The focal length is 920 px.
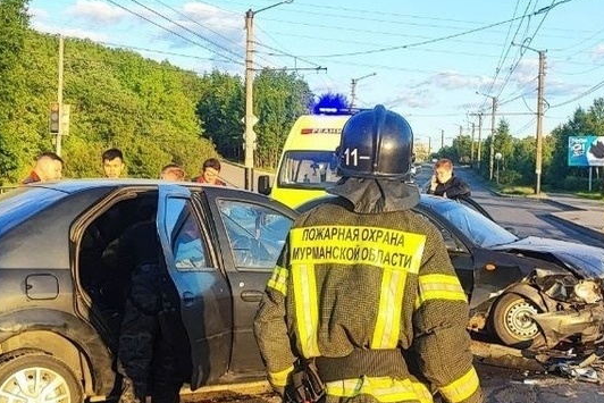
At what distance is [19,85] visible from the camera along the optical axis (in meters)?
54.5

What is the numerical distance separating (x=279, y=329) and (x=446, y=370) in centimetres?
58

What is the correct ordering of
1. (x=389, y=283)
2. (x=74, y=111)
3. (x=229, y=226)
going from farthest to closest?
(x=74, y=111) > (x=229, y=226) > (x=389, y=283)

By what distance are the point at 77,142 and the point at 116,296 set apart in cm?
4852

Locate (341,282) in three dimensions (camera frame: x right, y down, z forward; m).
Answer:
(0.13, 0.26, 2.98)

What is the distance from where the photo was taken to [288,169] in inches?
678

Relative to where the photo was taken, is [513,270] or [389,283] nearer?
[389,283]

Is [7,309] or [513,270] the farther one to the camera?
[513,270]

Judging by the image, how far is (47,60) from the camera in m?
69.9

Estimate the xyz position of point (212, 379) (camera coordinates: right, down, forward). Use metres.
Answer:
(-0.56, 1.12, 5.74)

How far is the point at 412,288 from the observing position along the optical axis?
2963 millimetres

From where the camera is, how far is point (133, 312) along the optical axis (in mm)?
5420

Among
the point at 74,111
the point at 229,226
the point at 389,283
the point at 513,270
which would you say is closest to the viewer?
the point at 389,283

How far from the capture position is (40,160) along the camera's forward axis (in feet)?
31.3

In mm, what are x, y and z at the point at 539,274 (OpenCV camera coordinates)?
(2146, 659, 8248)

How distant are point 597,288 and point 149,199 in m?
4.44

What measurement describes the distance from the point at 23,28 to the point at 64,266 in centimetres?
5001

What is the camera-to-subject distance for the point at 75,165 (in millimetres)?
43297

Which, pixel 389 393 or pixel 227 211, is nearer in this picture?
pixel 389 393

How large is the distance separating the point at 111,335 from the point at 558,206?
142ft

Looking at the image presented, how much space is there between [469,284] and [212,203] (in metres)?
3.13

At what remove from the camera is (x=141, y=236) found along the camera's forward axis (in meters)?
5.97

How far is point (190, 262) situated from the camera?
18.9 feet
